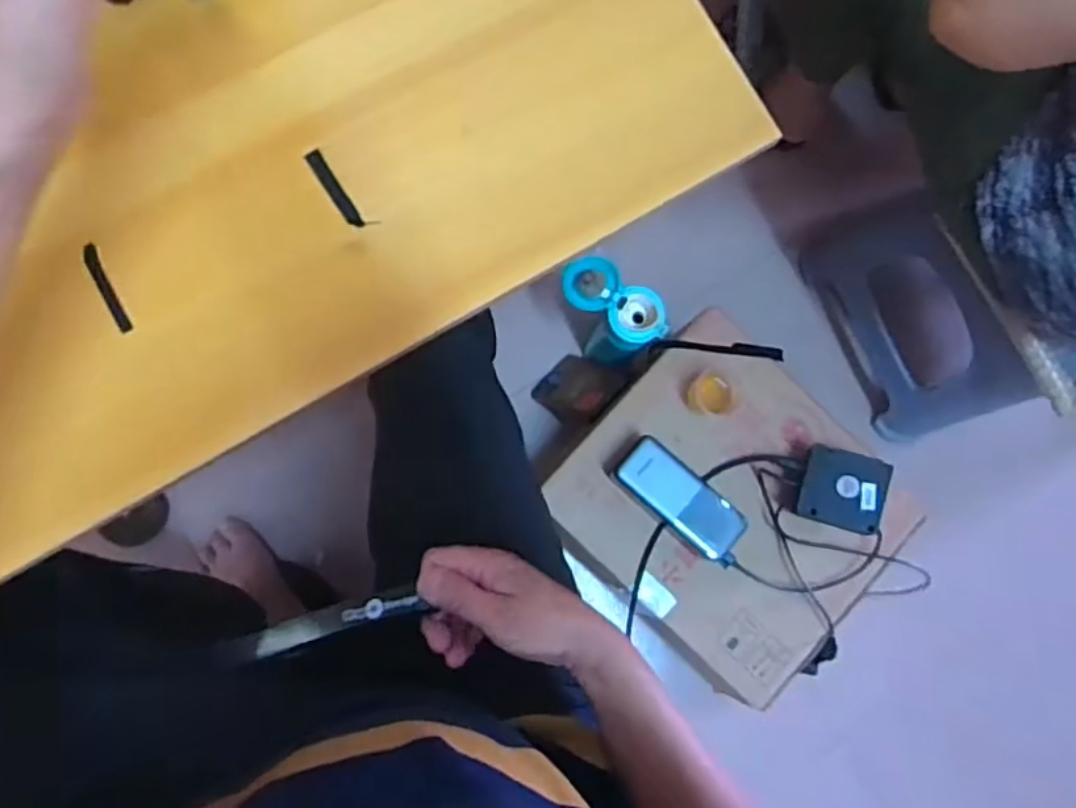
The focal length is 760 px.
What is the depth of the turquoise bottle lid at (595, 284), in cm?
81.2
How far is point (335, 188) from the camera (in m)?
0.493
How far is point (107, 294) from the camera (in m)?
0.472
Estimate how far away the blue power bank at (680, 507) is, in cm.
72.7
